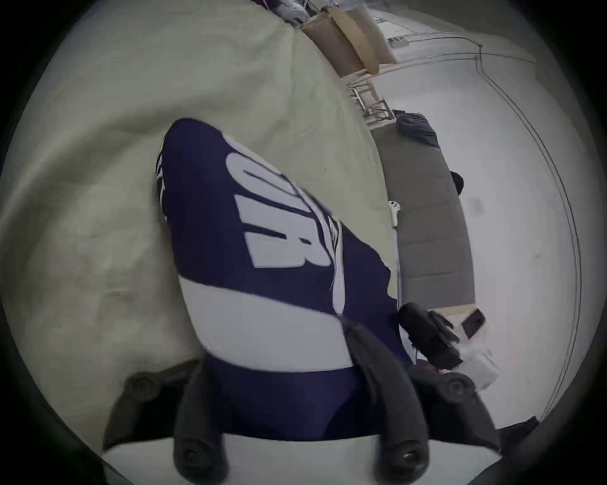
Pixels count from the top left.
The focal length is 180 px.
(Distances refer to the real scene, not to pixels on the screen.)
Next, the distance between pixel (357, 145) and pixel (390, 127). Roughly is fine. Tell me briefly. Just about 765 mm.
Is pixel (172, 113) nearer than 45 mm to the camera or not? nope
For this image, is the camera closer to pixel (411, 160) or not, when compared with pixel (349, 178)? nope
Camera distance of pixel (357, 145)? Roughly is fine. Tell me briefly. Roughly 452 mm from the viewpoint.
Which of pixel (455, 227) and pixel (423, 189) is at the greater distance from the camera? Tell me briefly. Pixel (423, 189).
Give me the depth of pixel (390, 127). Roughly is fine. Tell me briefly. 911 mm.
